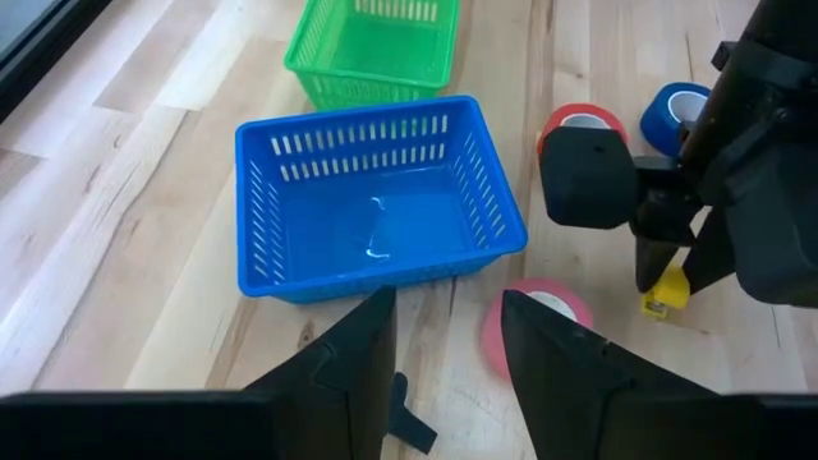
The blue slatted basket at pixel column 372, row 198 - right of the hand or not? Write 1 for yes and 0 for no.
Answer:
0
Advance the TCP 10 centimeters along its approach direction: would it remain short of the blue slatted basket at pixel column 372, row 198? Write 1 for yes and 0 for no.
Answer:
1
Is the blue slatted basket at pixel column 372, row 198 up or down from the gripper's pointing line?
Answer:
down
